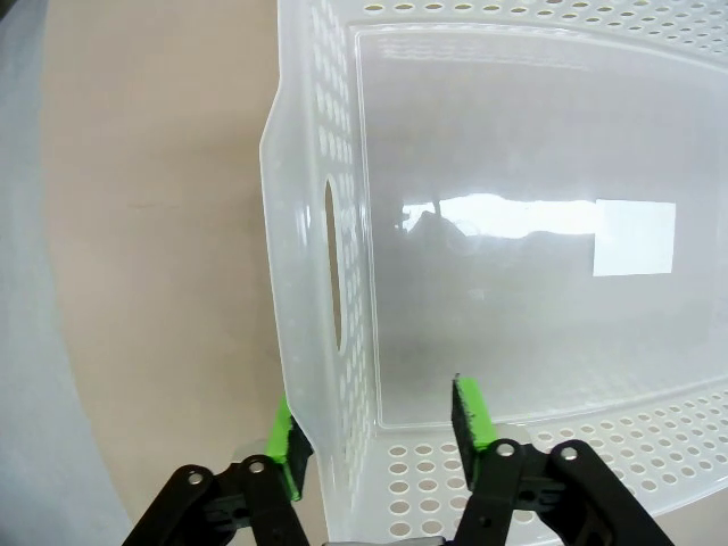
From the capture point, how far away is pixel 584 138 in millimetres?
155

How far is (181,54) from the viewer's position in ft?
0.507

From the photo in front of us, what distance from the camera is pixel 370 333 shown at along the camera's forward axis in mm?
179

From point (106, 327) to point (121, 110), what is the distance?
110mm

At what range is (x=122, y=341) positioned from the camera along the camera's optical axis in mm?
189

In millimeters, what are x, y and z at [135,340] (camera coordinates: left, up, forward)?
(117, -32, 188)

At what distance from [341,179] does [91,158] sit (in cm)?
13.1

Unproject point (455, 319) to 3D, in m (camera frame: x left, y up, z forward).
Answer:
(-0.040, -0.018, 0.177)

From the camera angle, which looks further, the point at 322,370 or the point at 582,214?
the point at 582,214

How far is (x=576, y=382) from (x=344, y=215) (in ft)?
0.456

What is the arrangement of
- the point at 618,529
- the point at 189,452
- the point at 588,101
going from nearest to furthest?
the point at 618,529 < the point at 588,101 < the point at 189,452

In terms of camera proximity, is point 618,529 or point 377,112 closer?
point 618,529

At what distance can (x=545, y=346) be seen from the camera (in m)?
0.178

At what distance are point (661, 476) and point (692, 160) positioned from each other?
15.2 cm

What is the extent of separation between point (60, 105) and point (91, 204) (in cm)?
6.0

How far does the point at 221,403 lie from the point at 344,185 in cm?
12.5

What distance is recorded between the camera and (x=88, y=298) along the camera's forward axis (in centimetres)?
18.4

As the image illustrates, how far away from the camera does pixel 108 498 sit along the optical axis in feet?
0.725

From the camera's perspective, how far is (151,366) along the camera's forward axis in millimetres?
191

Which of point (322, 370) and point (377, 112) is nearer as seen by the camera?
point (322, 370)

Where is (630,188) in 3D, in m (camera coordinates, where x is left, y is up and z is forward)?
(-0.123, 0.042, 0.159)

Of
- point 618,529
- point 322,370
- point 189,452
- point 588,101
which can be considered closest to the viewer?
point 618,529

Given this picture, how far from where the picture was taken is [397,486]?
0.513 feet
